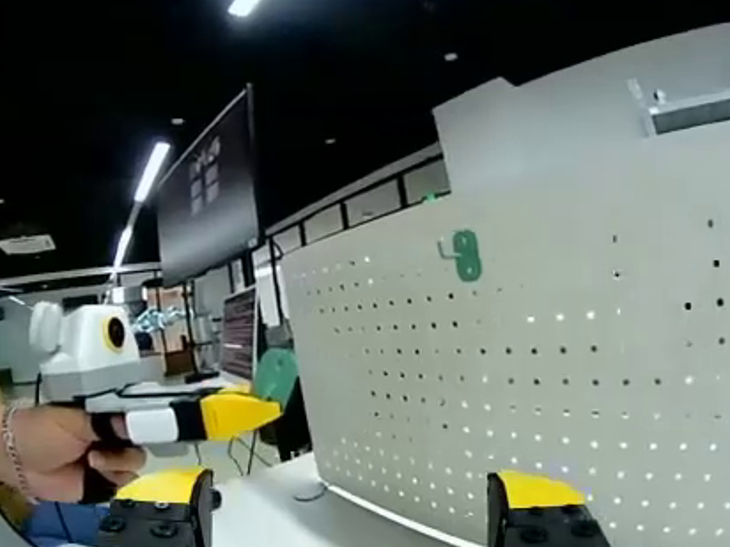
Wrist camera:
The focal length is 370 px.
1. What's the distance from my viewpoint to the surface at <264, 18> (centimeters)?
191 cm from the camera.
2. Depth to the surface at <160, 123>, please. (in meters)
Depth: 2.62 m.
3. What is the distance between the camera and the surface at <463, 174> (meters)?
Approximately 2.97 m.
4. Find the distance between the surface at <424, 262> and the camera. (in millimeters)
Looks like 357 mm.
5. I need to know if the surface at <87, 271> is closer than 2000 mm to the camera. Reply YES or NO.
NO
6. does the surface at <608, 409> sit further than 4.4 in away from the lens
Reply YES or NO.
YES
